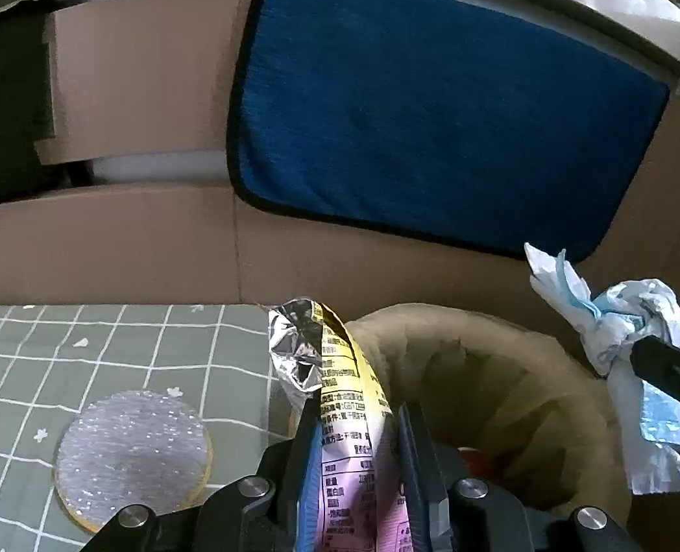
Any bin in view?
Yes.
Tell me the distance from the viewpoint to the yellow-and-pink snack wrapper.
98mm.
